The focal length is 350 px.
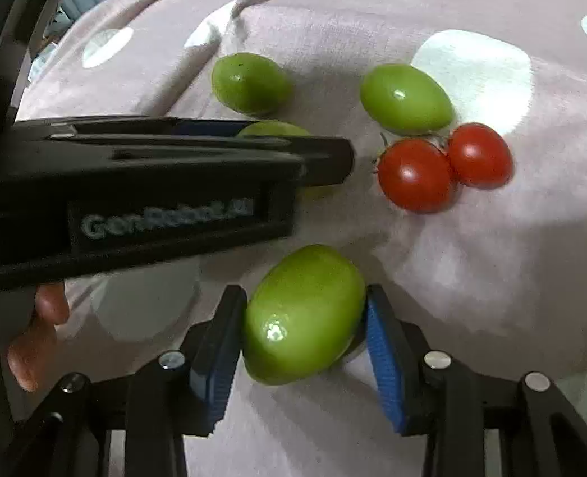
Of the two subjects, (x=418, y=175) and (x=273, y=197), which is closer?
(x=273, y=197)

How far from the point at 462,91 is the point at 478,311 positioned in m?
0.110

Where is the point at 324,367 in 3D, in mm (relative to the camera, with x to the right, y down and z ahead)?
(10, 42, 106)

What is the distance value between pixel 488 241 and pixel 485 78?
85 millimetres

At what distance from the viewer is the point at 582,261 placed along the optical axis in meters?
0.100

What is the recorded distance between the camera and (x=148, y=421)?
59 mm

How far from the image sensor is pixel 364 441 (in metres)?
0.107

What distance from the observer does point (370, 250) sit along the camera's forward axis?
0.139m

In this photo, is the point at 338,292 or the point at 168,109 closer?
the point at 338,292

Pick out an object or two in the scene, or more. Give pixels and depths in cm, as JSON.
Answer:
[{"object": "tomatoes", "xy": [442, 168], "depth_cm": 12.3}]

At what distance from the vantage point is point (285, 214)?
0.244ft

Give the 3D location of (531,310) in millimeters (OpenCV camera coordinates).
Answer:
(88, 29, 105)

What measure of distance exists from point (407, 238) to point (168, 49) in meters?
0.265

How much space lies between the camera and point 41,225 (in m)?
0.044

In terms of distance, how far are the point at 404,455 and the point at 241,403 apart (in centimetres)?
6.5

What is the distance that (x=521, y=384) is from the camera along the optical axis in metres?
0.064

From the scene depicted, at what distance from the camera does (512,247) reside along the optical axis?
0.119 meters
